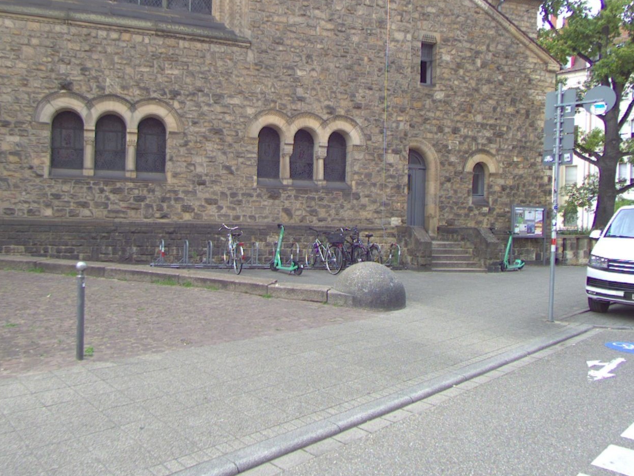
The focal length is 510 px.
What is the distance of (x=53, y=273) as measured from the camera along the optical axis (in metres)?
9.05

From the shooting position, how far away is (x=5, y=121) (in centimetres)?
1101

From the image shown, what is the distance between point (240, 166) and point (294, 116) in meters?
2.06

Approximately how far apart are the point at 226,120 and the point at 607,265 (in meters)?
8.87

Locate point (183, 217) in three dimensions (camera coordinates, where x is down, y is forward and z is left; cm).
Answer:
(-51, 1286, 347)

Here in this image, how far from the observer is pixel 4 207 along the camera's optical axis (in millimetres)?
11114

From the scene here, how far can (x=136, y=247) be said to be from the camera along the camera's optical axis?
12312 millimetres

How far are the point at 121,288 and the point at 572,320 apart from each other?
7.26 metres

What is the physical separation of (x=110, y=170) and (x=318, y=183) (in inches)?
223

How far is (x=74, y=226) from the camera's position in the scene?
38.2 feet

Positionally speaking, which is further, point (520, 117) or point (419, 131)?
point (520, 117)

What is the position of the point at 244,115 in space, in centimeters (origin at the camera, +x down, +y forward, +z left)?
(-316, 1341, 195)

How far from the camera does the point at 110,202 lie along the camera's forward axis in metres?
12.1

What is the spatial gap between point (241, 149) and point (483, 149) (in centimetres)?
875

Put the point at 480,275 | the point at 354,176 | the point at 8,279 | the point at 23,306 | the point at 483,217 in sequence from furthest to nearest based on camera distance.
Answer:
the point at 483,217, the point at 354,176, the point at 480,275, the point at 8,279, the point at 23,306

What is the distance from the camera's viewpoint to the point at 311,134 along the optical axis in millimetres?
14658

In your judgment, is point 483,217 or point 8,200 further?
point 483,217

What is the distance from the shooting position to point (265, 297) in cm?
884

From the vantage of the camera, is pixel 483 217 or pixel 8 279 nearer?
pixel 8 279

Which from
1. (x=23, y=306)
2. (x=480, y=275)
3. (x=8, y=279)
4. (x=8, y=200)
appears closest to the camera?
(x=23, y=306)

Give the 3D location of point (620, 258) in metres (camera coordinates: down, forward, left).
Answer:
(0.31, 9.13, -4.91)

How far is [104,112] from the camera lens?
12211mm

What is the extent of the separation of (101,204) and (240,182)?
144 inches
